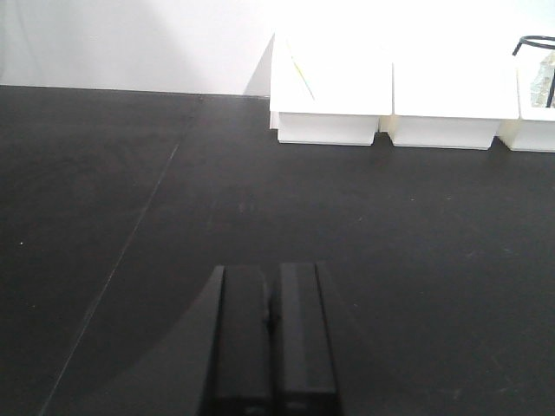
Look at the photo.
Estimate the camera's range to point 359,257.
About 382 millimeters.
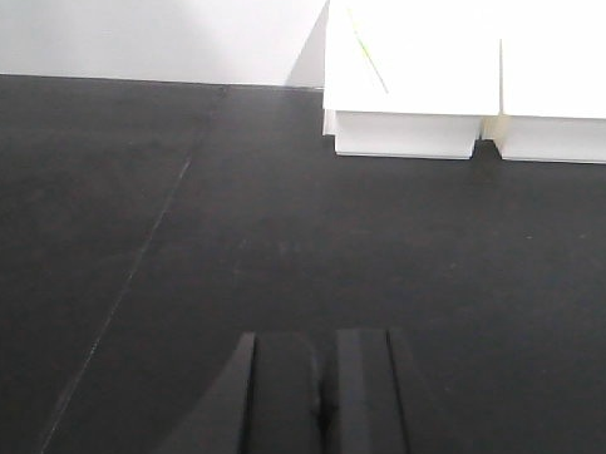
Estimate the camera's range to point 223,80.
About 775 millimeters.
